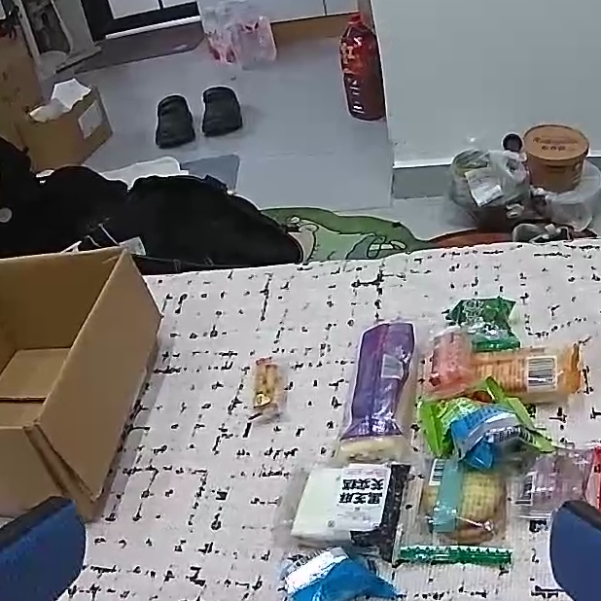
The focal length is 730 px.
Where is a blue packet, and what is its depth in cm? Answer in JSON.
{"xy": [320, 582], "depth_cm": 37.8}
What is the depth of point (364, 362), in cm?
51.4
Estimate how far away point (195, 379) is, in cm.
58.2
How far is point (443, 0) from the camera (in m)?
1.36
